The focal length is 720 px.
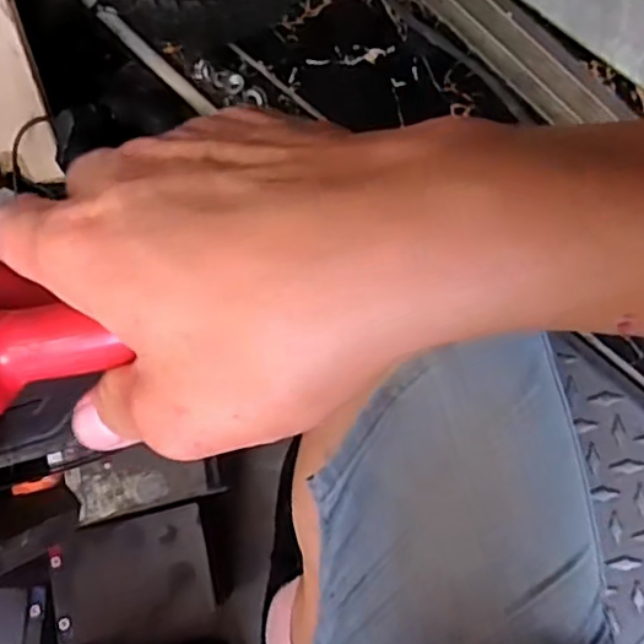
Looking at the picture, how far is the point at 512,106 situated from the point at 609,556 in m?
0.483

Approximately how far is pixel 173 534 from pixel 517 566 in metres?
0.375

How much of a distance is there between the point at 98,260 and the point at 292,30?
2.287 feet

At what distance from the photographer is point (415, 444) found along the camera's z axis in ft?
1.360

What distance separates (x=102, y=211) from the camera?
185mm

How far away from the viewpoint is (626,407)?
735 mm

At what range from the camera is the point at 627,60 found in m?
0.798

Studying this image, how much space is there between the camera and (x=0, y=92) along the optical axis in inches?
28.81

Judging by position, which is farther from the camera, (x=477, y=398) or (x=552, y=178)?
(x=477, y=398)

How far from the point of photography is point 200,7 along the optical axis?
2.343ft

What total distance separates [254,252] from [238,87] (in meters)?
0.750

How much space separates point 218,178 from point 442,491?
28.5cm

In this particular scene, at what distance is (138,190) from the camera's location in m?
0.185

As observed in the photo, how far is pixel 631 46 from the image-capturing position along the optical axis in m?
0.800

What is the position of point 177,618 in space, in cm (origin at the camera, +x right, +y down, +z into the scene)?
(-13.4, 27.1, 69.3)

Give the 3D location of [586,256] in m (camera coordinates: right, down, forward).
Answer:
(0.054, -0.014, 0.146)

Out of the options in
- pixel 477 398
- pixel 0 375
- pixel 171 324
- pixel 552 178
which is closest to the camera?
pixel 552 178

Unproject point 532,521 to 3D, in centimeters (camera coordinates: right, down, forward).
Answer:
(11.8, 11.0, 41.4)

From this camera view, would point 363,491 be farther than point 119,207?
Yes

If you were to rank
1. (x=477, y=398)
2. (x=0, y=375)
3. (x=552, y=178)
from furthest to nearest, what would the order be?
(x=477, y=398), (x=0, y=375), (x=552, y=178)

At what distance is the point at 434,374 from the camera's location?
40.1 cm

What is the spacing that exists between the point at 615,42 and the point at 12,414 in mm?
770

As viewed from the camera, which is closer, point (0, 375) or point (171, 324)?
point (171, 324)
